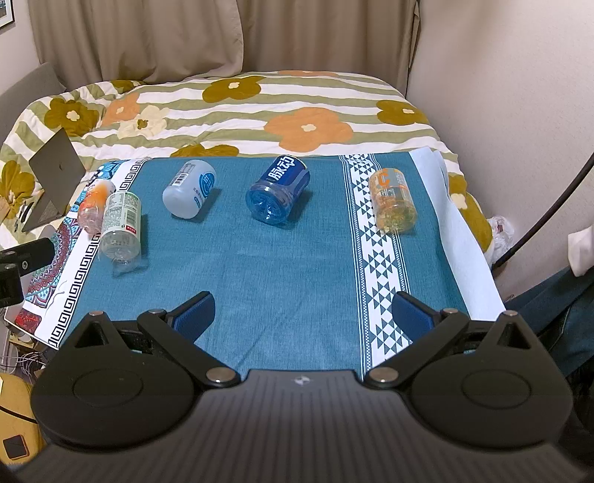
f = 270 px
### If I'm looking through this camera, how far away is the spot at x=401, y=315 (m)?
0.119 m

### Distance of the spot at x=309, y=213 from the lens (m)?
0.400 m

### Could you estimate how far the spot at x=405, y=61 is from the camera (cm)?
119.5 cm

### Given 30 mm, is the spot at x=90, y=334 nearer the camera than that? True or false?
False

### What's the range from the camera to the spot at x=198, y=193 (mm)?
368 mm

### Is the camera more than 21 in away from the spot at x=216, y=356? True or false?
False

